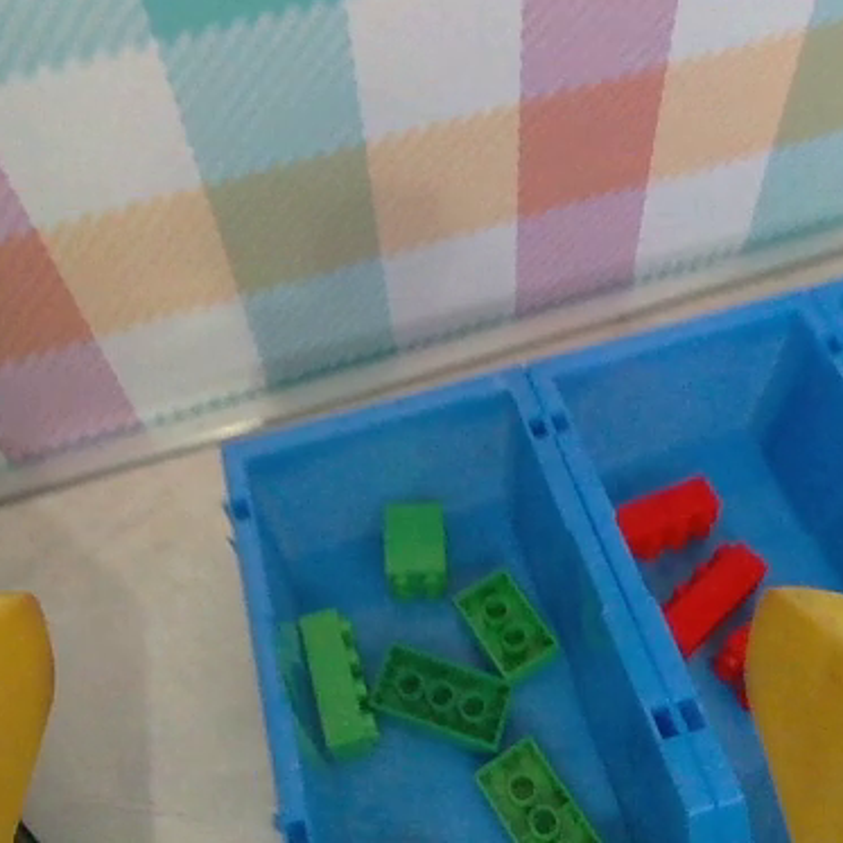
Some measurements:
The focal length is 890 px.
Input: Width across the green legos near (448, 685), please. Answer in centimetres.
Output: 3.3 centimetres.
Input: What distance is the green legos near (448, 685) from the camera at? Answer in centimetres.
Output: 42.8 centimetres.
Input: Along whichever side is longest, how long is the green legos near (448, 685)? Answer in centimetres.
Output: 6.4 centimetres.
